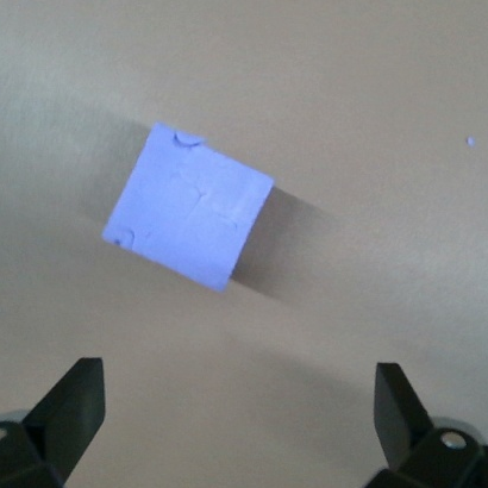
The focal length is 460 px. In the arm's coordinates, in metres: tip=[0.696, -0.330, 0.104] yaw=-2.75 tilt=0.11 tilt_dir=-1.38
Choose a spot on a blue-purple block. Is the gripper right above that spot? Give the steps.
Blue-purple block: at (189, 204)
Going straight down, the gripper lands at: (248, 322)
Error right in the image ≈ -0.024 m
Error up in the image ≈ 0.068 m
Image right, in the arm's axes = (cos(yaw), sin(yaw)) = (cos(-2.75), sin(-2.75)) = (-0.924, -0.382)
Image up, in the arm's axes = (-sin(yaw), cos(yaw)) = (0.382, -0.924)
Move = error right * image right + error up * image up = -0.024 * (-0.924, -0.382) + 0.068 * (0.382, -0.924) = (0.048, -0.054) m
Goal = tip + move = (0.696, -0.330) + (0.048, -0.054) = (0.744, -0.384) m
Distance to move = sqrt(0.048^2 + (-0.054)^2) = 0.072 m
Lined up (within 0.02 m)? 0.072 >= 0.02, so no
